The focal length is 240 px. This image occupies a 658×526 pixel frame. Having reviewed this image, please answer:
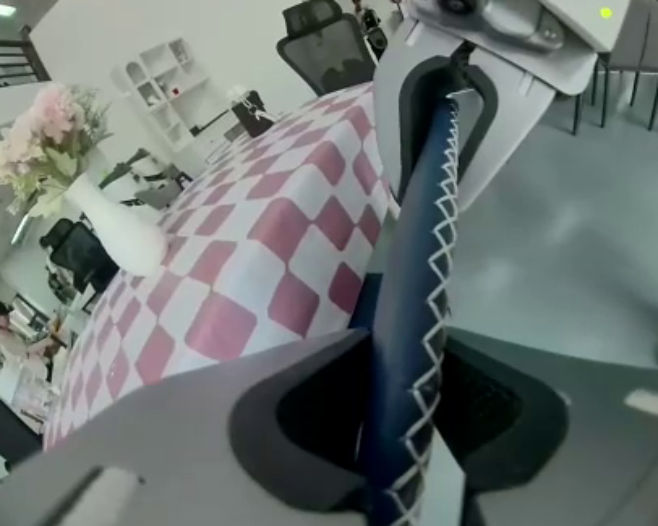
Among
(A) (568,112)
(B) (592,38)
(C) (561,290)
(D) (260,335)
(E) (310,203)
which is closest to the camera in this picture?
(B) (592,38)

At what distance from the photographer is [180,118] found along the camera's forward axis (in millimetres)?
2461

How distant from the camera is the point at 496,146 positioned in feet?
0.315

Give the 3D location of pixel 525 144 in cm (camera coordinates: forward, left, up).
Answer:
(99.0, -111.7, 65.7)

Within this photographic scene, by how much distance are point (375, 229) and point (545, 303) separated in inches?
26.93

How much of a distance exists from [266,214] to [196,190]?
43.2 cm

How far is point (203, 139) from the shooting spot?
8.046 ft

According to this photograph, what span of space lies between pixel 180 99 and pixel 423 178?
3492 mm

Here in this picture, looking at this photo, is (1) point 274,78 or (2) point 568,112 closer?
(2) point 568,112

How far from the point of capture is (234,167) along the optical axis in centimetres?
56.8

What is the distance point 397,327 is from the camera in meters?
0.080

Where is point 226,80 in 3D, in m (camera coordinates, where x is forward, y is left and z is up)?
(2.612, 1.467, 2.242)

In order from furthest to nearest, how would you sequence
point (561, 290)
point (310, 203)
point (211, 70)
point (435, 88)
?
point (211, 70), point (561, 290), point (310, 203), point (435, 88)

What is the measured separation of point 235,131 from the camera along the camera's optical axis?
9.150 feet

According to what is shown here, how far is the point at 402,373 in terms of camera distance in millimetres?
71

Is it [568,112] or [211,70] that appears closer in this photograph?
[568,112]

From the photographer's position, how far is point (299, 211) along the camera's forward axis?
13.28 inches

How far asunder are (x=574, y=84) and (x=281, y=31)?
380.2cm

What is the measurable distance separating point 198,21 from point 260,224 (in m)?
3.714

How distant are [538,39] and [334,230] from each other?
35.8 cm

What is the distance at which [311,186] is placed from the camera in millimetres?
352

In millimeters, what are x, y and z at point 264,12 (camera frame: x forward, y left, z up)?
(2195, 1066, 3107)

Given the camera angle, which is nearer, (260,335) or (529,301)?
(260,335)
